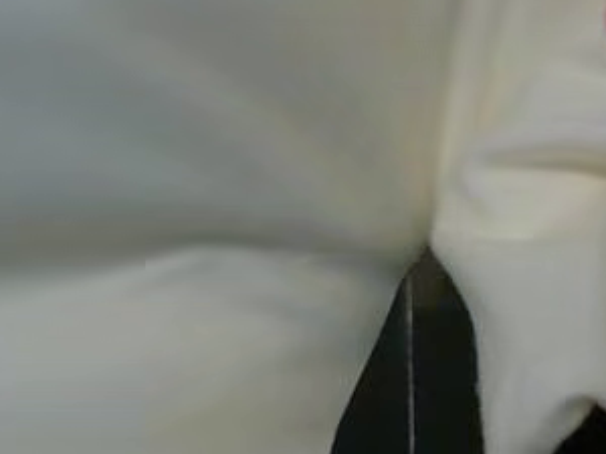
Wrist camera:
**More than 20 cm between the camera and the surface at (162, 422)?
(1) No
(2) Yes**
1

**More than 6 cm between the camera and the surface at (184, 348)?
(1) Yes
(2) No**
1

**More than 4 cm between the camera and the surface at (447, 273)?
(1) No
(2) Yes**
2

